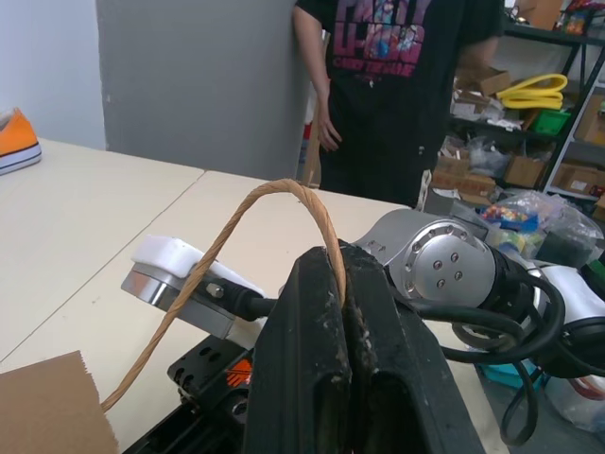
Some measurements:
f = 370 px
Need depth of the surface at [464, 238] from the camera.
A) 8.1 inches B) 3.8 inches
A

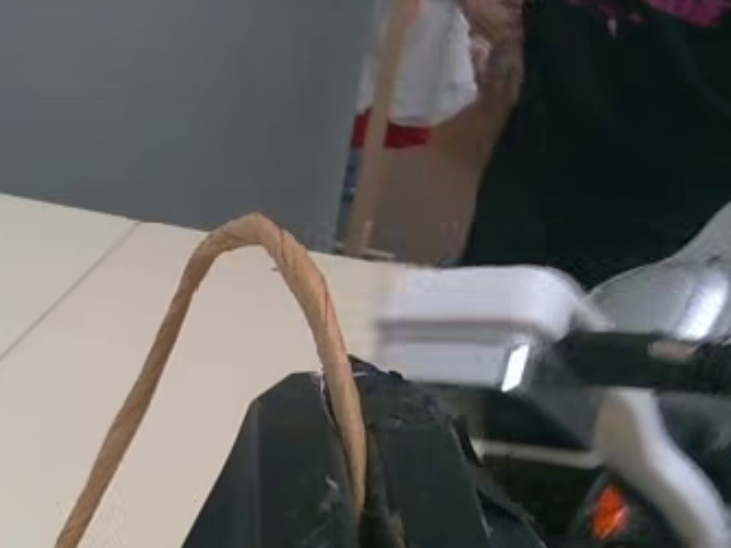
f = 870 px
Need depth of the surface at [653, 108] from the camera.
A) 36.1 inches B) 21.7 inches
A

